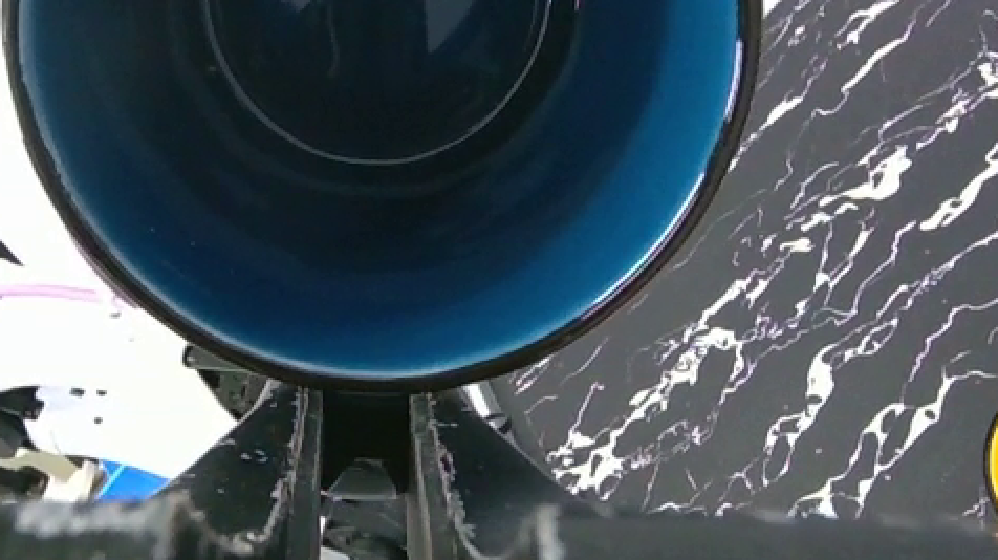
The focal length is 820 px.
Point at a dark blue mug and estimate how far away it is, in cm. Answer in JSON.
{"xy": [382, 24], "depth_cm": 15.2}
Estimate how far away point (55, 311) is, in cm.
42.2
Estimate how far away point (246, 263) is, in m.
0.131
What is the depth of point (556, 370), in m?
0.648
